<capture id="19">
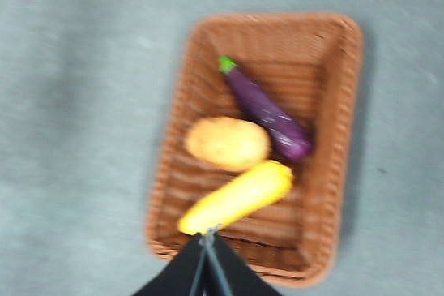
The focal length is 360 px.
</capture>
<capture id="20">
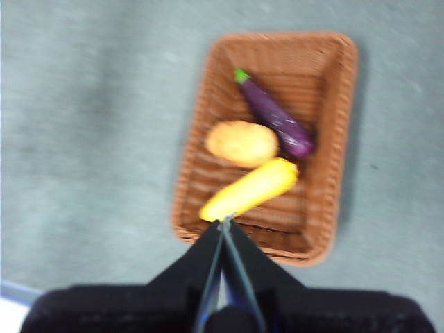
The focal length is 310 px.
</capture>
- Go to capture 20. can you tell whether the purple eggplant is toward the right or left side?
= right
